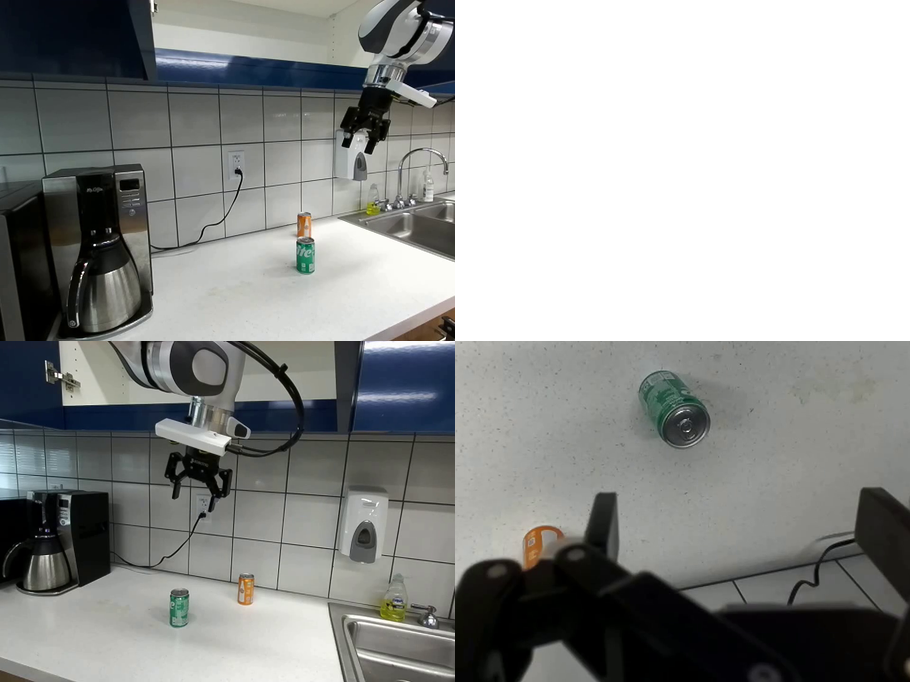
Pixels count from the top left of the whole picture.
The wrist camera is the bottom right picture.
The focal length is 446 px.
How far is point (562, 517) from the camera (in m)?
0.609
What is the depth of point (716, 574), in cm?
75.1
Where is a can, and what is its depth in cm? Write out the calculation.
Location: (674, 407)
Edges: (654, 425), (691, 393)
Apparent span = sqrt((691 - 654)^2 + (425 - 393)^2) = 49 px
Actual span ≈ 5.2 cm
Distance from the camera = focal length * actual span / apparent span = 446 * 5.2 / 49 = 47.3 cm
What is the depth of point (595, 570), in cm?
10.6
